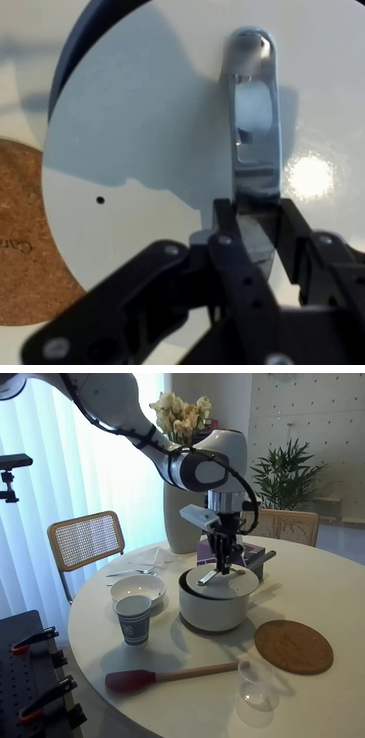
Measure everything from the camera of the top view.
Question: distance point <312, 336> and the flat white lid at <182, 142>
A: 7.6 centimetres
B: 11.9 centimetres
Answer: B

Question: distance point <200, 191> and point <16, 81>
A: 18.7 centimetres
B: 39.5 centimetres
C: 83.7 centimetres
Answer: A

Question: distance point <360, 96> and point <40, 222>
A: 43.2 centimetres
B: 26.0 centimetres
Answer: B

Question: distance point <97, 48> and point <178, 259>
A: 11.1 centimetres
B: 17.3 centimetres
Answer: A

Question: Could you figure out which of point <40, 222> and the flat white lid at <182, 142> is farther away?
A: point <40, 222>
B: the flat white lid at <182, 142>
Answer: A

